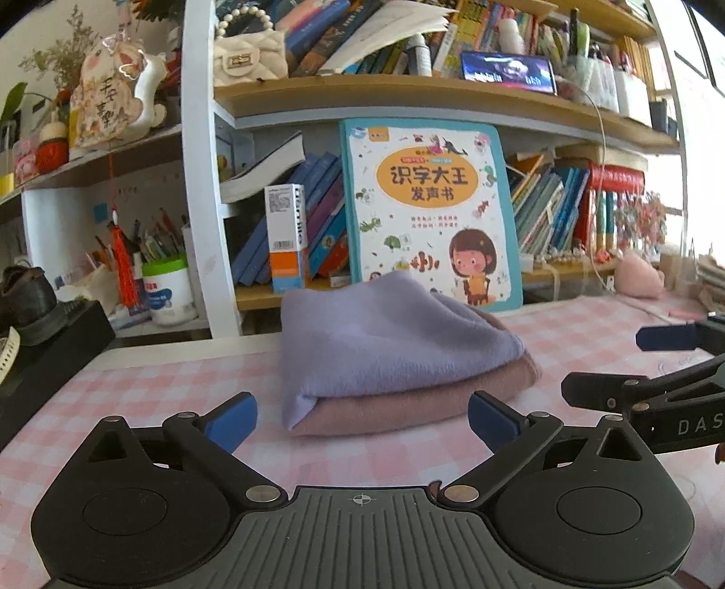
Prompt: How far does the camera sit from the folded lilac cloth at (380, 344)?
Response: 23.9 centimetres.

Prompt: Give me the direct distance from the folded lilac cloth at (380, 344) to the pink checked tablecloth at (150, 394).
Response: 24.1 centimetres.

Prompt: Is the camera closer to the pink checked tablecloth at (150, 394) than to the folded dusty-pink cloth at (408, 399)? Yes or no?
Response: No.

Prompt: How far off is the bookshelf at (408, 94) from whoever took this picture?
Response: 41.1 centimetres.

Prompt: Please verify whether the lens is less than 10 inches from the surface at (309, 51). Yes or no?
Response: No.

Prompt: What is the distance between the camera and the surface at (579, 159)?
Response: 54.4 centimetres.

